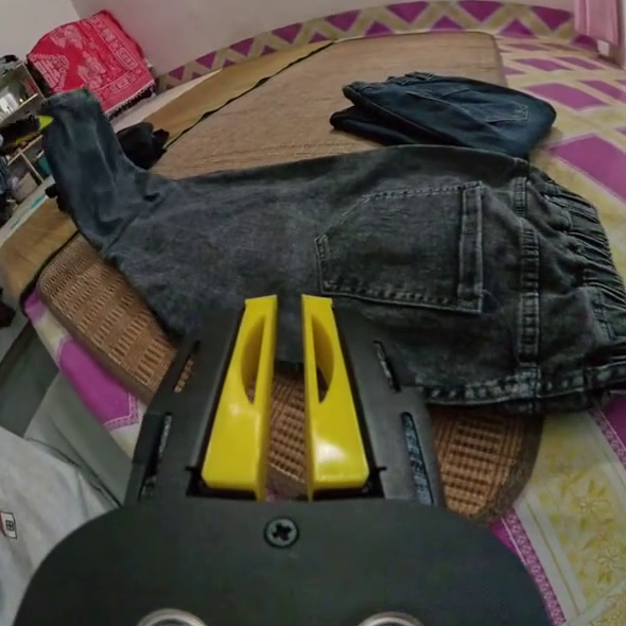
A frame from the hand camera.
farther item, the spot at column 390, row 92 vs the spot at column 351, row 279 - the spot at column 390, row 92
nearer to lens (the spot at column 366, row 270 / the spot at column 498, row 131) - the spot at column 366, row 270
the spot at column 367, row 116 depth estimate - 0.411 metres
